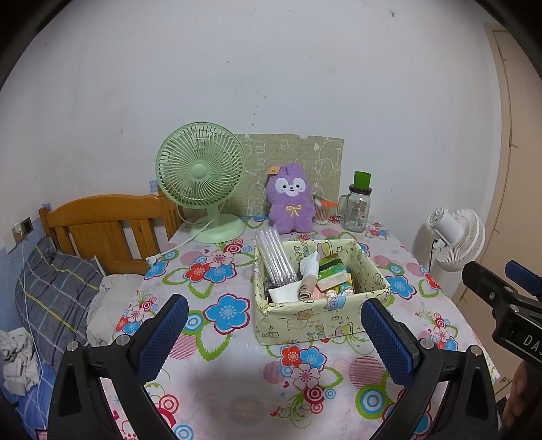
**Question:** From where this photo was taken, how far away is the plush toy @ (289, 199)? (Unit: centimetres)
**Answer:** 59.2cm

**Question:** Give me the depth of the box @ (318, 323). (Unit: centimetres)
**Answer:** 26.8cm

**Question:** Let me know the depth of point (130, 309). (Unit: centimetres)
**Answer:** 32.5cm

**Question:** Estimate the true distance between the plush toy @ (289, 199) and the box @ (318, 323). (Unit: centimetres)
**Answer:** 39.6cm

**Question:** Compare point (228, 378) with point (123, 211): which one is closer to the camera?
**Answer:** point (228, 378)

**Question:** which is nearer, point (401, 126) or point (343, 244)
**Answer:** point (343, 244)

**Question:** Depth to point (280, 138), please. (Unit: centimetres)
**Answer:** 61.4cm

